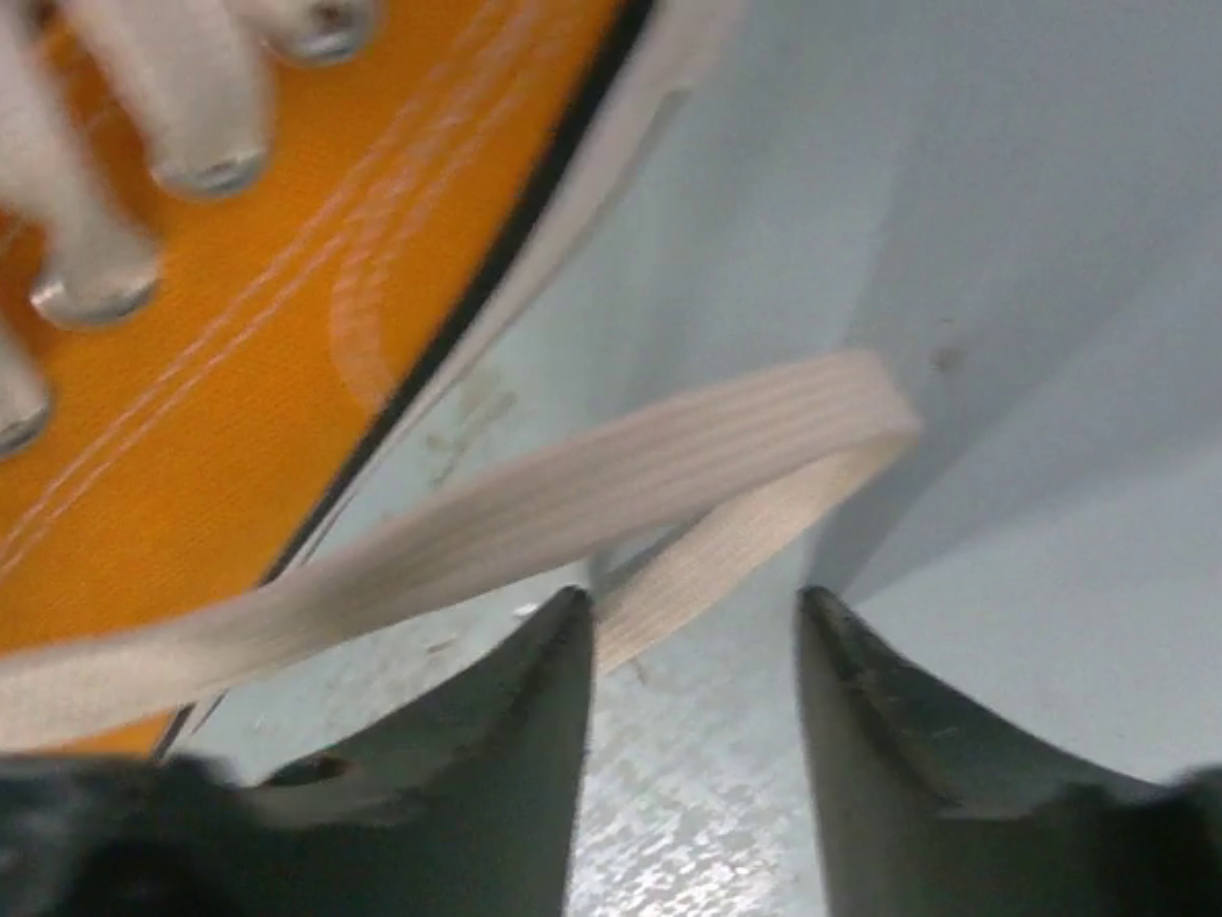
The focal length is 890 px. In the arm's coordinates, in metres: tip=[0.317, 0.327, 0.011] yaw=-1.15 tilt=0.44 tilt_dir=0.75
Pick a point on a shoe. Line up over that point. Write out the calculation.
Shoe: pixel (197, 215)
Spot straight below the gripper: (691, 600)
Gap right in the picture ≈ -0.037 m
Gap up in the picture ≈ 0.069 m
Picture right, in the arm's axes = (cos(yaw), sin(yaw)) = (cos(-1.15), sin(-1.15)) = (0.408, -0.913)
Picture up, in the arm's axes = (-sin(yaw), cos(yaw)) = (0.913, 0.408)
Move = gap right × picture right + gap up × picture up = -0.037 × (0.408, -0.913) + 0.069 × (0.913, 0.408) = (0.048, 0.062) m
New position = tip + move = (0.317, 0.327) + (0.048, 0.062) = (0.365, 0.389) m
Length of the move = √(0.048² + 0.062²) = 0.078 m
Lined up before the move (within 0.02 m)? 0.078 ≥ 0.02, so no
